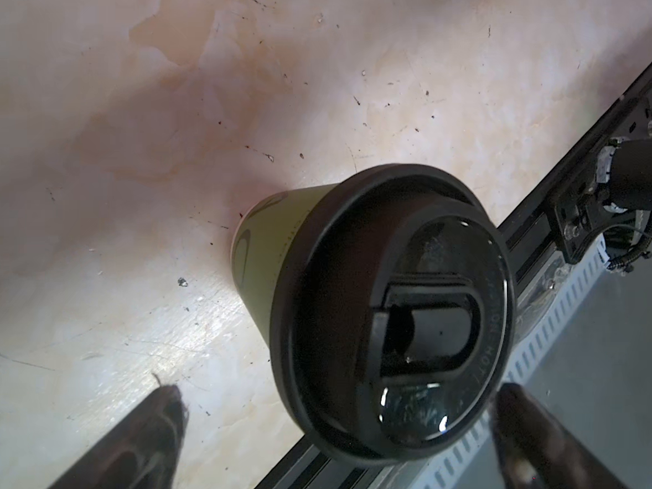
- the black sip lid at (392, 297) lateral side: right
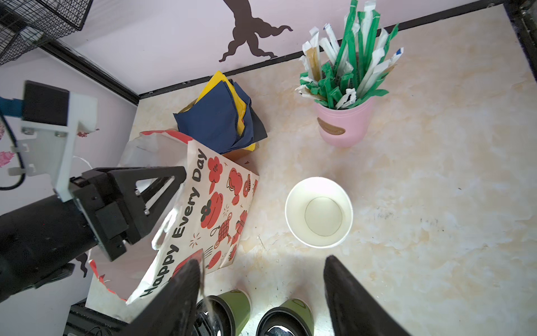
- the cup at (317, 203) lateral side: right
